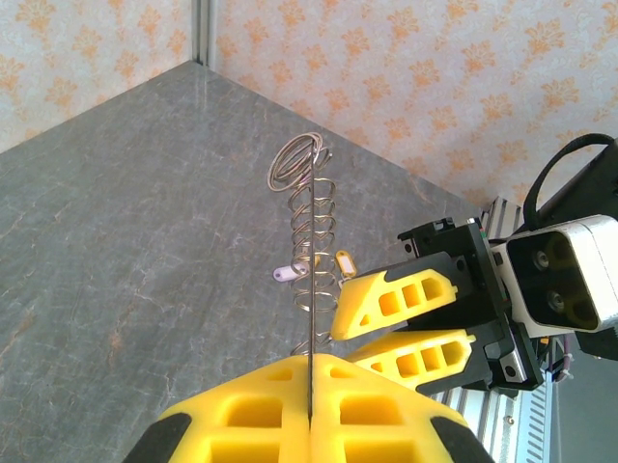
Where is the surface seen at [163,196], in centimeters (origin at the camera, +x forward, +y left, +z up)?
(58.2, 21.6, 5.5)

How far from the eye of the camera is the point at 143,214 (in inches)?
21.72

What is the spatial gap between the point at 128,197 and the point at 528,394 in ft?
2.063

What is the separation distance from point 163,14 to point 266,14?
0.667 ft

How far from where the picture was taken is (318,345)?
47.6 cm

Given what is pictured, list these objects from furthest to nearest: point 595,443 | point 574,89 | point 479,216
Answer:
1. point 479,216
2. point 574,89
3. point 595,443

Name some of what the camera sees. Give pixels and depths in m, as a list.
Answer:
- small whitish key [282, 275]: 0.537 m

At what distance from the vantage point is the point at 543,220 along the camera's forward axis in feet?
0.781

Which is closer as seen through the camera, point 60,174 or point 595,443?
point 595,443

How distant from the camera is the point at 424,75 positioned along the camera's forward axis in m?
0.698

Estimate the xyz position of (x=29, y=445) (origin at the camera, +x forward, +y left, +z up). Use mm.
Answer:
(357, 260, -202)

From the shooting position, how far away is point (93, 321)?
1.446 feet

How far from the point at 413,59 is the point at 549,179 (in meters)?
0.338

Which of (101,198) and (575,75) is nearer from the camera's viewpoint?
(101,198)

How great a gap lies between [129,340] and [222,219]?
218 millimetres

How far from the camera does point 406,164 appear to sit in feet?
2.717

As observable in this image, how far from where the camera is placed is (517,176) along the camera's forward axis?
73.1cm

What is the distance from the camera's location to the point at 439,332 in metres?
0.197
